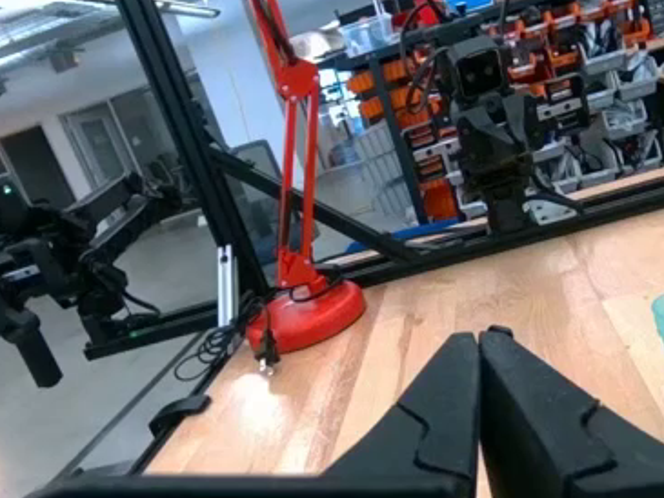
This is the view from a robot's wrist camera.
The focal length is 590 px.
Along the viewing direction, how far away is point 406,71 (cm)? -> Estimated at 289.5 centimetres.
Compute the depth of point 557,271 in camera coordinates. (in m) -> 0.622 metres or so.
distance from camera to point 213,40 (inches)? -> About 200.3 inches from the camera.
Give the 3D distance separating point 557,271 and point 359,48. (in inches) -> 101.6 inches or so.
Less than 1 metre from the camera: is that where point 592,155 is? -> no
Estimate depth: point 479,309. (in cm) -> Its depth is about 60.4 centimetres.
